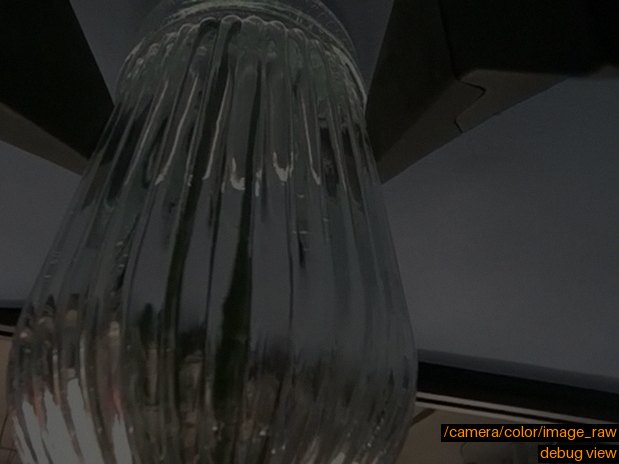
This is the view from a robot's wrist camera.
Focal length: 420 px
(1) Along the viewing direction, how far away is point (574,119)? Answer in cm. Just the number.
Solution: 13.1
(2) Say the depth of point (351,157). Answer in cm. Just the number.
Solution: 8.0
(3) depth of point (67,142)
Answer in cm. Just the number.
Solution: 7.7
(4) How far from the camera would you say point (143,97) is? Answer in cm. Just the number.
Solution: 8.0
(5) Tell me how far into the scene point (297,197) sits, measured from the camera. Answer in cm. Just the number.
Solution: 6.7
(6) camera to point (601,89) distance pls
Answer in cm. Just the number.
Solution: 12.4
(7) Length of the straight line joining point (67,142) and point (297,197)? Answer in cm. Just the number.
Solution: 4.8
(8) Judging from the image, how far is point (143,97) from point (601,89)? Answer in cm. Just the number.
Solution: 12.2
